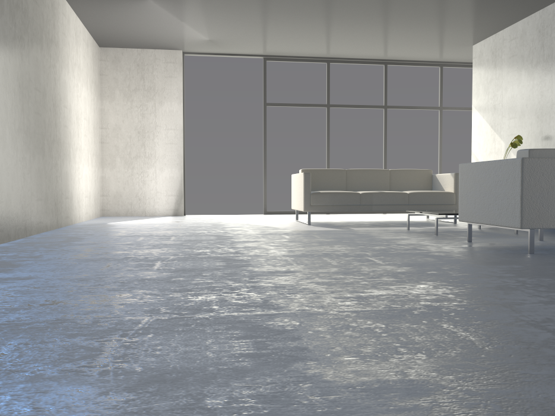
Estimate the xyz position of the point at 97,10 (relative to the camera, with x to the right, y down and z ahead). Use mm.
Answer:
(-2111, -2314, 6191)

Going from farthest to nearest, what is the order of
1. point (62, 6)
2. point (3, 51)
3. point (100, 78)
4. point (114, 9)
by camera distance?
point (100, 78)
point (114, 9)
point (62, 6)
point (3, 51)

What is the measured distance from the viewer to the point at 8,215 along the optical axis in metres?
4.05

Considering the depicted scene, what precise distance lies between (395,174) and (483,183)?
118 inches

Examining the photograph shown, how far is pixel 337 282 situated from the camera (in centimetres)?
227

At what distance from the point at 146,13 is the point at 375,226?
12.1 ft

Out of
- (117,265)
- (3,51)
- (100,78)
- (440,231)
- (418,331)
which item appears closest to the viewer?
(418,331)

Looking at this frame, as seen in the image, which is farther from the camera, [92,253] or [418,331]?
[92,253]

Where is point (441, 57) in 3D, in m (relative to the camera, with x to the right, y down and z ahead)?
(2.63, -2.40, 8.41)

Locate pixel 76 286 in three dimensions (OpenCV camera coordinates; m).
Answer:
(-0.83, 0.33, 2.19)

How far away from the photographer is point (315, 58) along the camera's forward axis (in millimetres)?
8352

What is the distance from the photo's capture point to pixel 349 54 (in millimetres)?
8218

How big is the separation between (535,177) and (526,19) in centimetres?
413

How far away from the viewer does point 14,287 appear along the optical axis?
2.16 m

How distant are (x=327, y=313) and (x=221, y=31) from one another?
6020 millimetres

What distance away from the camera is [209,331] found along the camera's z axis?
149cm

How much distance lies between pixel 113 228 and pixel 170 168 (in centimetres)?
269

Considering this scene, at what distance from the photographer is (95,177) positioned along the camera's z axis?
7.39 meters

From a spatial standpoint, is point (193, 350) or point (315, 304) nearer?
point (193, 350)

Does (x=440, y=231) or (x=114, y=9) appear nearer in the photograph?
(x=440, y=231)

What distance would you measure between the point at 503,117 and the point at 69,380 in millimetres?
6929

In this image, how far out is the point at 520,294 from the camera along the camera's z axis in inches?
78.9

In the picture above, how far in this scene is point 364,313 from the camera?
170 centimetres
